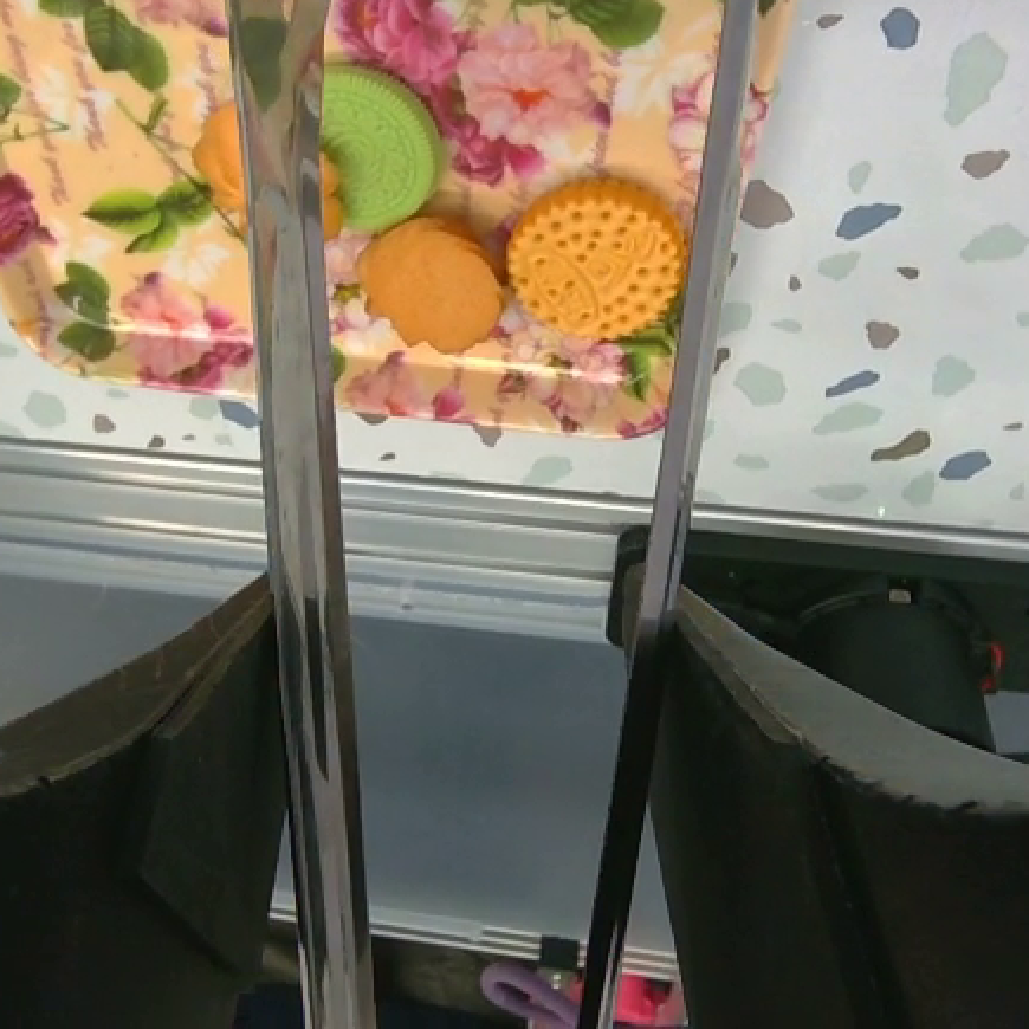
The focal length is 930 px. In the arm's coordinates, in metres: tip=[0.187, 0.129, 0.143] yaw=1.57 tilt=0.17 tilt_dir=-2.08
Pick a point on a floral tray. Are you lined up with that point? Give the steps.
Floral tray: pixel (8, 107)
Where the gripper would land: (543, 195)
Offset right in the image: about -0.148 m
Offset up in the image: about 0.011 m
Image right, in the arm's axes = (cos(yaw), sin(yaw)) = (cos(1.57), sin(1.57)) = (0.001, 1.000)
Image up, in the arm's axes = (-sin(yaw), cos(yaw)) = (-1.000, 0.001)
Move = offset right * image right + offset up * image up = -0.148 * (0.001, 1.000) + 0.011 * (-1.000, 0.001) = (-0.011, -0.148) m
New position = tip + move = (0.187, 0.129) + (-0.011, -0.148) = (0.176, -0.019) m
Length of the move = sqrt((-0.011)^2 + (-0.148)^2) = 0.148 m
Lined up (within 0.02 m)? 0.148 >= 0.02, so no
